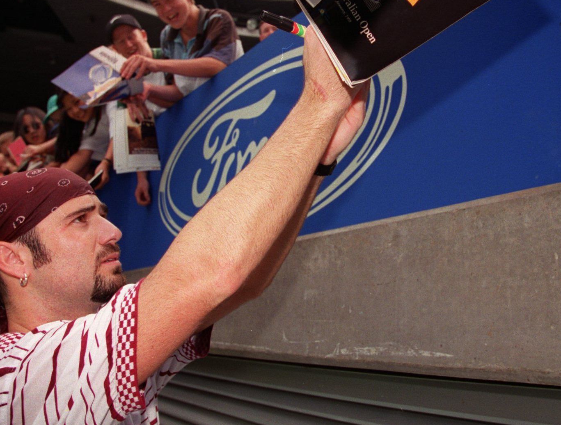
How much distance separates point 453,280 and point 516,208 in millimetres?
248

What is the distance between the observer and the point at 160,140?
3355mm

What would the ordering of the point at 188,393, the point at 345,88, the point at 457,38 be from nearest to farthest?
1. the point at 345,88
2. the point at 457,38
3. the point at 188,393

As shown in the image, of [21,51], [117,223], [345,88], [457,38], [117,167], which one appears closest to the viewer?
[345,88]

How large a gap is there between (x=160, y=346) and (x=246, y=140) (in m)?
1.72

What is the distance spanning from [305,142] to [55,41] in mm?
21540

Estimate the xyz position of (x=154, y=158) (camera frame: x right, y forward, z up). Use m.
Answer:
(-0.81, 3.25, 0.35)

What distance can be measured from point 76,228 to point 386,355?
3.11ft

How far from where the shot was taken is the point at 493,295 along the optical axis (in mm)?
1303

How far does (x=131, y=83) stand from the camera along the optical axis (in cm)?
276

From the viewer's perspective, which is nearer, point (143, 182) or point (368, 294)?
point (368, 294)

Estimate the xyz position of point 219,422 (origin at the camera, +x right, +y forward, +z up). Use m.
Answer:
(-0.27, 2.30, -0.93)

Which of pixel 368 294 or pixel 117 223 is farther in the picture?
pixel 117 223

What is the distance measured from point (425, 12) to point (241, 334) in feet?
5.51

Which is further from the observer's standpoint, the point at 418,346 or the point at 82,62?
the point at 82,62

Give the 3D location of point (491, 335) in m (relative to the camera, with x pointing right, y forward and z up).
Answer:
(0.51, 1.28, -0.30)

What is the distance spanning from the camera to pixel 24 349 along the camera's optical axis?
1.06 m

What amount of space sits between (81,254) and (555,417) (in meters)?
1.18

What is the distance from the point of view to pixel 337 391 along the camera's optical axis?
5.80 feet

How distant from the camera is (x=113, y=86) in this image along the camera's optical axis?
8.74ft

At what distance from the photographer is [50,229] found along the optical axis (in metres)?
1.28

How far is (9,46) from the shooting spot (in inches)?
783

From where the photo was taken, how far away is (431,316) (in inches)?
56.2
